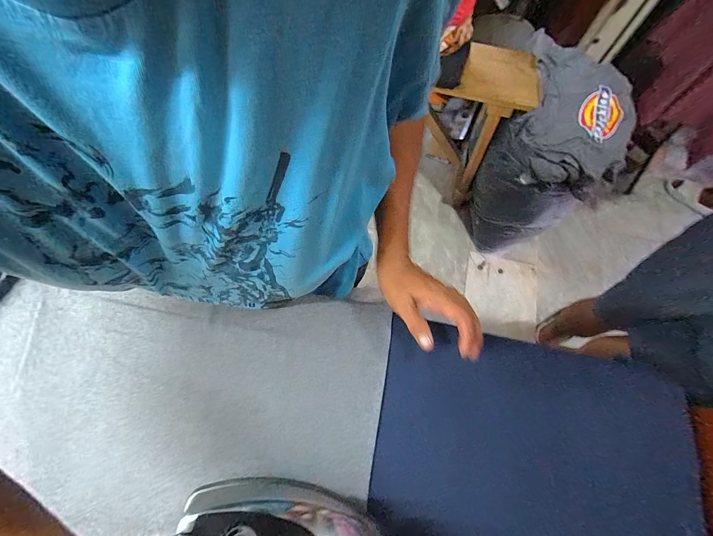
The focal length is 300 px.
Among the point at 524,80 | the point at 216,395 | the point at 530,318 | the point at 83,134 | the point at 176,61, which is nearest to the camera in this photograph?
the point at 176,61

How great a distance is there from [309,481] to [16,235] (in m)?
0.316

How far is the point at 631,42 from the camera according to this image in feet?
4.041

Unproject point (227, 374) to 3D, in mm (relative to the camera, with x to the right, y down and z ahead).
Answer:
(-152, 126, 357)

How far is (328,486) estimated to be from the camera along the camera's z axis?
0.315 metres

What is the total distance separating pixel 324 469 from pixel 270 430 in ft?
0.231

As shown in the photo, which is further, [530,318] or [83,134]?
[530,318]

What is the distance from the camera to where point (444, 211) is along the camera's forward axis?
1496 millimetres

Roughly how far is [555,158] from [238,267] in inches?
45.81

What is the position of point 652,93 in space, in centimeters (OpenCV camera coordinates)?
(120.9, -71.2, 124.2)

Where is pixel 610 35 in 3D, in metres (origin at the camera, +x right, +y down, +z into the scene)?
(1.034, -0.947, 1.237)

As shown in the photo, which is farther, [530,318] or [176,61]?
[530,318]

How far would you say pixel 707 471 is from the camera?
1.069 feet

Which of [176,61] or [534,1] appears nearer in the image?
[176,61]

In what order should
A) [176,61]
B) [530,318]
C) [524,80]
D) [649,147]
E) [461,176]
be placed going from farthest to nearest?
[649,147] > [461,176] > [530,318] > [524,80] > [176,61]

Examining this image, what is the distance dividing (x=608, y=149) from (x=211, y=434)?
1420 millimetres

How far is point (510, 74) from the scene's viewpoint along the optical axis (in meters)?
1.093

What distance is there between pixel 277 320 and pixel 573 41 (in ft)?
5.103

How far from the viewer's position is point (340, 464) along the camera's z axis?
1.061ft

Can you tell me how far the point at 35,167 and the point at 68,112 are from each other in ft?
0.125

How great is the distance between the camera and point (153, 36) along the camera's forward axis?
4.57 inches

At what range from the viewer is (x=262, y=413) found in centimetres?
34.2

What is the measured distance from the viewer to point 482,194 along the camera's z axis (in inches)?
50.74
